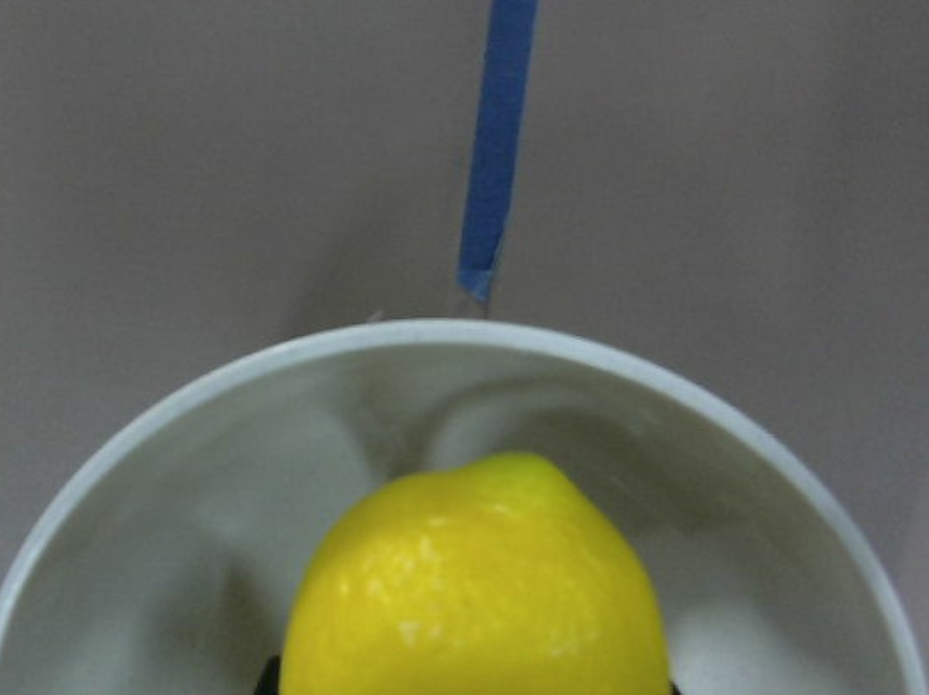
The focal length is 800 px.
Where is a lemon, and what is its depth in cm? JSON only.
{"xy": [474, 652], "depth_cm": 11.1}
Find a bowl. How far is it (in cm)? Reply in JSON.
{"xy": [146, 592], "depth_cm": 16.1}
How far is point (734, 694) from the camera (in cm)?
17.4
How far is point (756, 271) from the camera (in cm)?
18.0
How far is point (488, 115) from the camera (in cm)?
17.8
